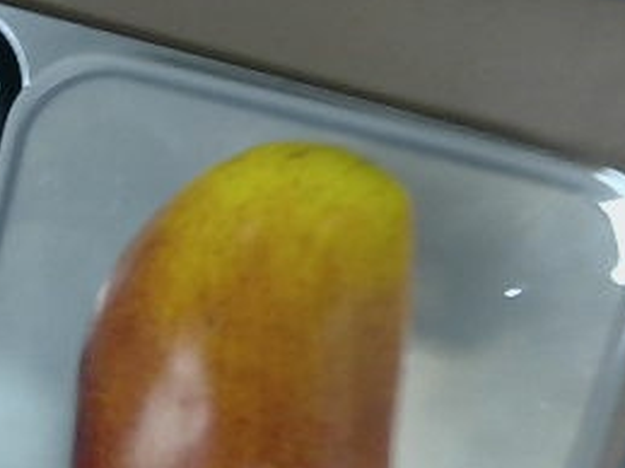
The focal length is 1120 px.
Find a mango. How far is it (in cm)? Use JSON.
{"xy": [244, 343], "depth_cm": 19.7}
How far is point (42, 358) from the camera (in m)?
0.254
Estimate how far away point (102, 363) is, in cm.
20.6
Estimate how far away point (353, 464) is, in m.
0.202
